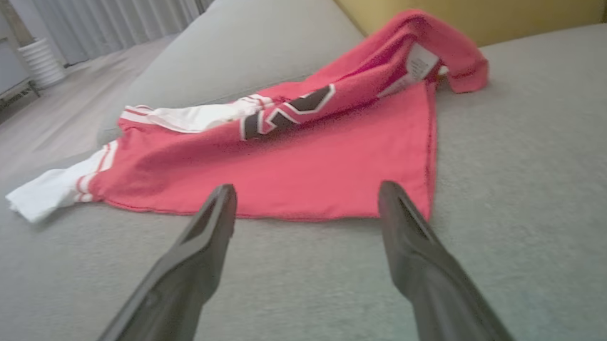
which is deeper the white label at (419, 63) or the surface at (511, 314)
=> When the white label at (419, 63) and the surface at (511, 314) are compared by camera distance, the farther is the white label at (419, 63).
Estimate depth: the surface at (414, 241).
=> The camera sees the surface at (414, 241) at a depth of 8.3 cm.
